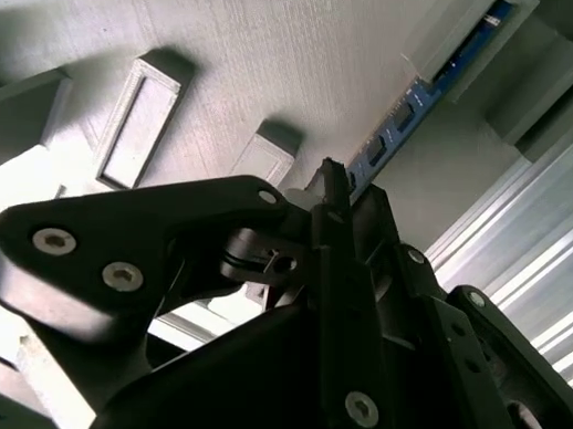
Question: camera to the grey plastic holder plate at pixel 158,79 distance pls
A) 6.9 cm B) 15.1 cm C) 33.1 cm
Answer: B

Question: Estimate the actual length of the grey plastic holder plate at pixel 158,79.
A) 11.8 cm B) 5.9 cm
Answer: B

